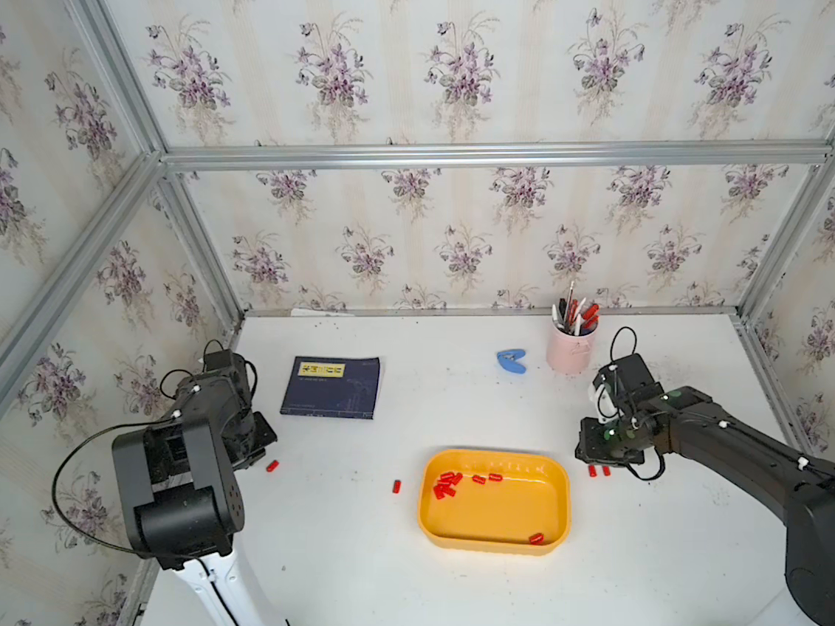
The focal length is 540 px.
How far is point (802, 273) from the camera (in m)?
1.114
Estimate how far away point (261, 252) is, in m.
1.143
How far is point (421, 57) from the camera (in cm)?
87.1
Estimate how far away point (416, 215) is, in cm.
108.7
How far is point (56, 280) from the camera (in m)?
0.722
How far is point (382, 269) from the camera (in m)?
1.185
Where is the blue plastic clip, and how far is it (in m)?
(509, 358), 1.128 m
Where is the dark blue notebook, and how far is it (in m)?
(316, 384), 1.078 m
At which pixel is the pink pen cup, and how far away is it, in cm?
(567, 354), 107.7 cm
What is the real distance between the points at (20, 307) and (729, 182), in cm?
116.1
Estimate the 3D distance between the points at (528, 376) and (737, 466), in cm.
58.8
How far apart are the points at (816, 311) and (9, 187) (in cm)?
132.0
